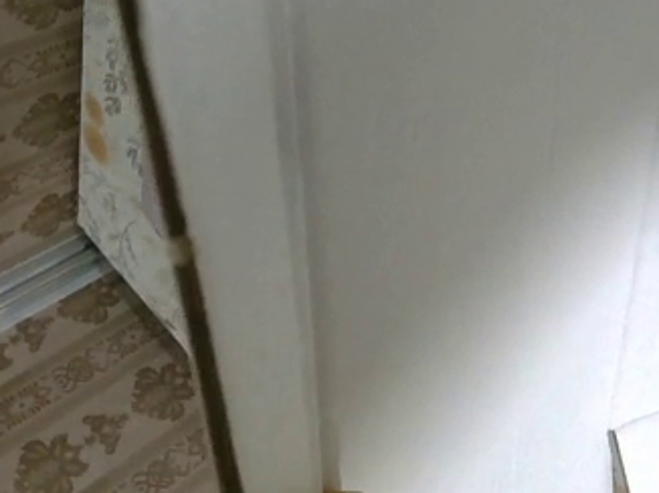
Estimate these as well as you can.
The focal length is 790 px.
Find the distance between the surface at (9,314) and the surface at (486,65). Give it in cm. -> Roughly 80 cm in a straight line.
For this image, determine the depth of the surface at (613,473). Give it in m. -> That's 0.23 m.
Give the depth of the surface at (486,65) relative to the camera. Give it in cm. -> About 12 cm.
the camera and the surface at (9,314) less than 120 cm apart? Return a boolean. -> true
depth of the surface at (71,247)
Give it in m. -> Estimated at 0.87 m.
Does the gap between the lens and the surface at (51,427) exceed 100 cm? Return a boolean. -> false
